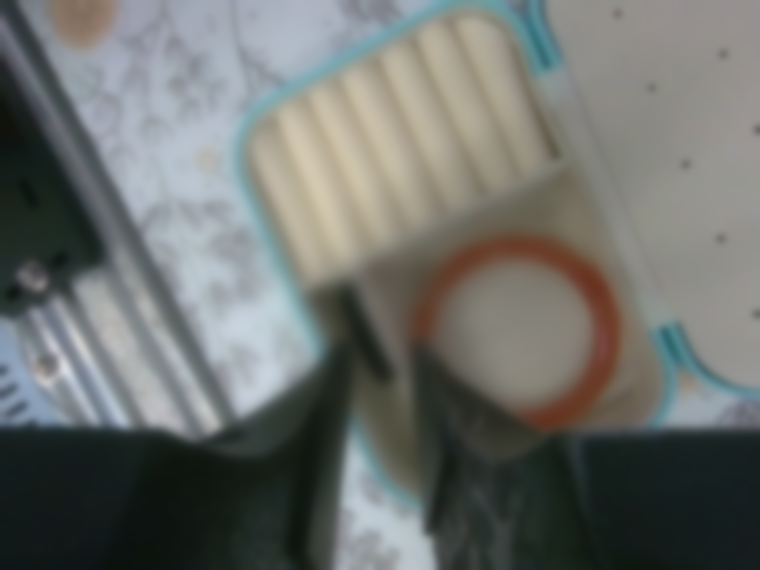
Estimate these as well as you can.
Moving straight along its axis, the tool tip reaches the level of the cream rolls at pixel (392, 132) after 6 centimeters.
